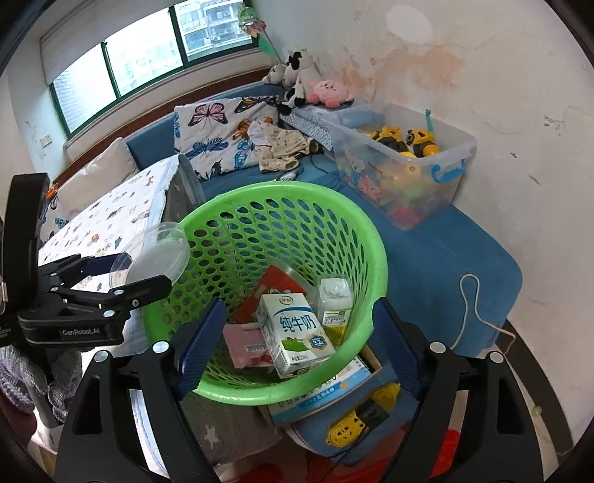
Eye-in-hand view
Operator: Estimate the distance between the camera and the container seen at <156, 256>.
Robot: 7.2 inches
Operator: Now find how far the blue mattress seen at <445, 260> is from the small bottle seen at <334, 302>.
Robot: 16.1 inches
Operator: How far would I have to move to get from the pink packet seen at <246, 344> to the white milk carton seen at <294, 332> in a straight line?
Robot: 2.7 inches
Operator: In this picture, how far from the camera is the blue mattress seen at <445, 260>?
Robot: 19.9 inches
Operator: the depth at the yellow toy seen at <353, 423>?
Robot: 11.9 inches
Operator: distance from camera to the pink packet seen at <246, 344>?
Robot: 10.5 inches
